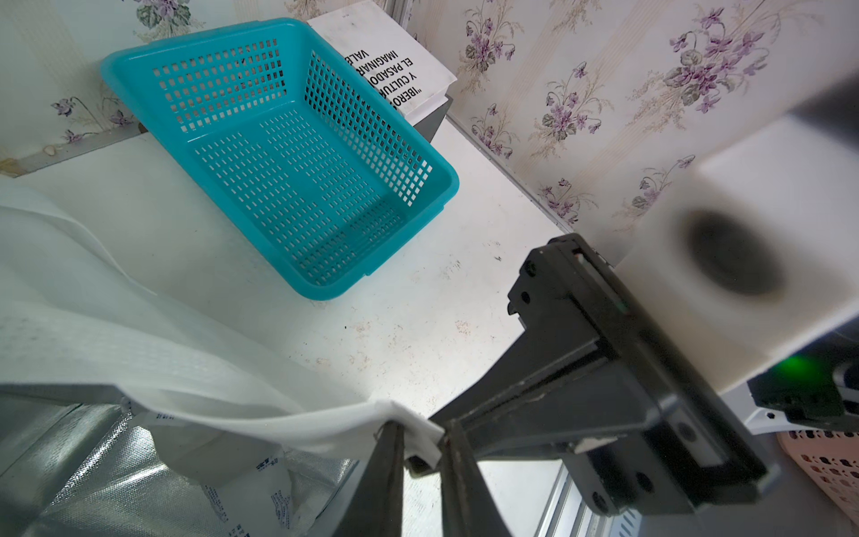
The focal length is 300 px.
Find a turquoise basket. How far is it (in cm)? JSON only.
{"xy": [314, 166], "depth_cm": 46.9}
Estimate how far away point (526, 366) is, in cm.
11.0
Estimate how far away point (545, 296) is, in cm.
13.7
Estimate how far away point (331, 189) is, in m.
0.46
